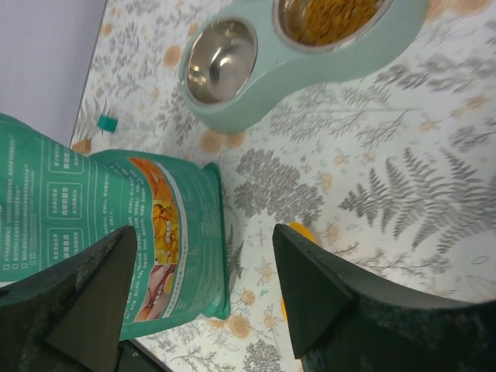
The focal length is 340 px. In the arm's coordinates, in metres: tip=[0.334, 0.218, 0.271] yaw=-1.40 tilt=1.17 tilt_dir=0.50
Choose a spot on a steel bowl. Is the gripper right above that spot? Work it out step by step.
Steel bowl: pixel (224, 46)
Spot straight below the gripper: (358, 242)
Gap right in the image ~ -0.141 m
Gap up in the image ~ 0.268 m
Image right, in the arm's axes = (cos(yaw), sin(yaw)) = (cos(-1.40), sin(-1.40)) = (0.170, -0.985)
Image up, in the arm's axes = (-sin(yaw), cos(yaw)) = (0.985, 0.170)
Move = gap right * image right + gap up * image up = -0.141 * (0.170, -0.985) + 0.268 * (0.985, 0.170) = (0.240, 0.184) m
New position = tip + move = (0.334, 0.218) + (0.240, 0.184) = (0.574, 0.402) m
Distance to move = sqrt(0.240**2 + 0.184**2) = 0.302 m
Lined up (within 0.02 m)? 0.302 >= 0.02, so no
